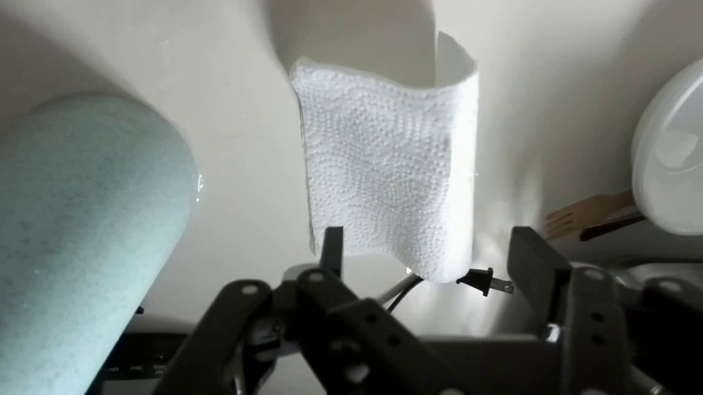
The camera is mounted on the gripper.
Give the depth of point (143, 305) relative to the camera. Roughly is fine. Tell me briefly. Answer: Estimated at 11 inches.
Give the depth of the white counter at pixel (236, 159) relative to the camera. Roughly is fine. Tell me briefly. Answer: Estimated at 9 inches.
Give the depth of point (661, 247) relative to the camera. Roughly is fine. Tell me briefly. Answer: Estimated at 13 inches.
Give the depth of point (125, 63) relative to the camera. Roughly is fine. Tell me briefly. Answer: Estimated at 8 inches.
